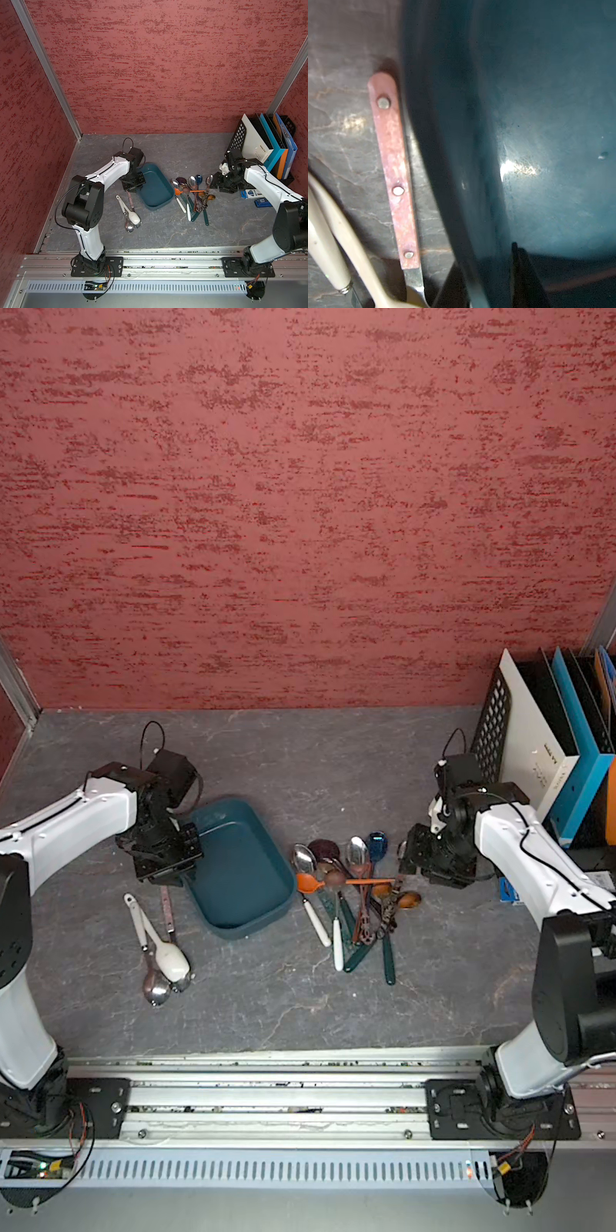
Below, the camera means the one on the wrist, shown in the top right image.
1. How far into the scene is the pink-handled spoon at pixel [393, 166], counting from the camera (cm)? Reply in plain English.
About 11.8 centimetres.
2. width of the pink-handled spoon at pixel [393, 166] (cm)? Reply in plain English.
I'd estimate 1.3 centimetres.
